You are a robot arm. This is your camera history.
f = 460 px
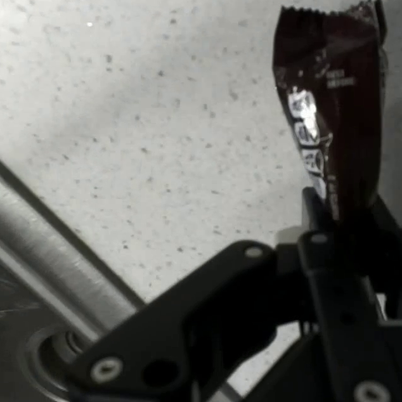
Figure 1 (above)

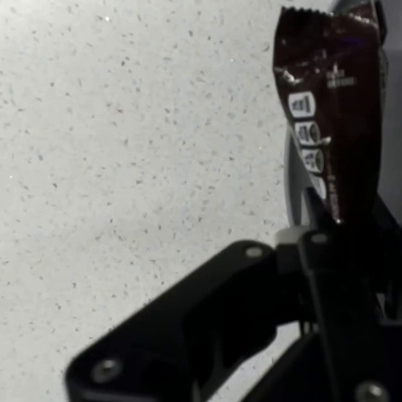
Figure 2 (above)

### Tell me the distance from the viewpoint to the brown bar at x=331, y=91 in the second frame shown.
0.126 m

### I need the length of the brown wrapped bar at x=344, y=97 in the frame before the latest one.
0.055 m

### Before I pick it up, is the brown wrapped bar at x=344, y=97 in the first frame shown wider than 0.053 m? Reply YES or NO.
NO

